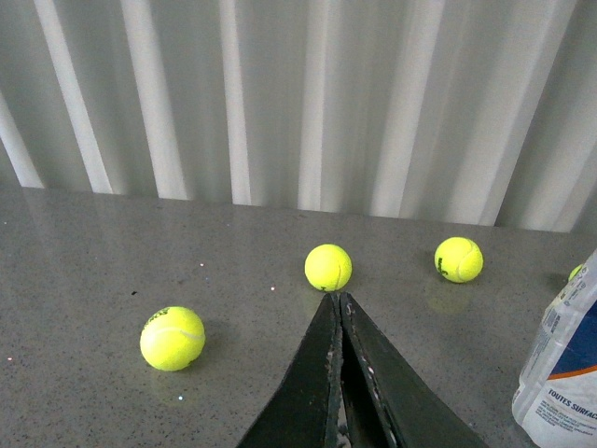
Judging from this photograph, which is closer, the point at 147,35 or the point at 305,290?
the point at 305,290

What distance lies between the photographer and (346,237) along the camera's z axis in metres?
0.676

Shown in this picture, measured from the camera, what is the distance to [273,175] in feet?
2.413

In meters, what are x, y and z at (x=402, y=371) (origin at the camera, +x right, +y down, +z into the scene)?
(0.020, 0.027, 0.071)

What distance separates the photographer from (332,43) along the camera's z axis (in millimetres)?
583

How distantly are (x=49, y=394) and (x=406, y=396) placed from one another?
43.8 cm

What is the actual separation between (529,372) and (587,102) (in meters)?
0.492

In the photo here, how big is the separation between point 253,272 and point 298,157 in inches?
9.77

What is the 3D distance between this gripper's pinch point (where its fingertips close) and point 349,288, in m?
0.455

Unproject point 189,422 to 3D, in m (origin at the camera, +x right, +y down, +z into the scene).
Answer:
(-0.105, 0.187, 0.358)

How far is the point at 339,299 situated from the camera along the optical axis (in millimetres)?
95

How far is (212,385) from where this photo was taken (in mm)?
395

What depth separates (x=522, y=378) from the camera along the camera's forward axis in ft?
1.184

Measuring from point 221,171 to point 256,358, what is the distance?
1.390 feet

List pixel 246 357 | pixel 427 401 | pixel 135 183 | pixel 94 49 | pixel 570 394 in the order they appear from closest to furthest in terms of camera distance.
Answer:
pixel 427 401
pixel 570 394
pixel 246 357
pixel 94 49
pixel 135 183

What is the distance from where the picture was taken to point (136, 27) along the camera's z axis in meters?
0.593

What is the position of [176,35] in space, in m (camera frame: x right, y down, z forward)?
(-0.199, -0.319, 0.607)

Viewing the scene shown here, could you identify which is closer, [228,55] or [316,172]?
[228,55]

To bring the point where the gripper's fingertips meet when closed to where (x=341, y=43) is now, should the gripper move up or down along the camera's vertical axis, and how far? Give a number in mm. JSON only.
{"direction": "up", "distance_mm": 315}

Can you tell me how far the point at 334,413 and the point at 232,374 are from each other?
37.8cm

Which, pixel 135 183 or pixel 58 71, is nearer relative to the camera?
pixel 58 71

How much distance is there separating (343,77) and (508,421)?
52.5 cm

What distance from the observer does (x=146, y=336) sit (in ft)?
1.265

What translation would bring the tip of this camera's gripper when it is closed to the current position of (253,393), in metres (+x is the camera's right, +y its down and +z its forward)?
(-0.056, 0.151, 0.288)

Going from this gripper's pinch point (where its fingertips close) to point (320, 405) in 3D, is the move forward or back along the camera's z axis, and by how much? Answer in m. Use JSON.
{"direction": "back", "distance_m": 0.040}

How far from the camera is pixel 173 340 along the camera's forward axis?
1.256 ft

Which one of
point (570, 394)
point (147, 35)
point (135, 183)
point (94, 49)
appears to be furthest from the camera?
point (135, 183)
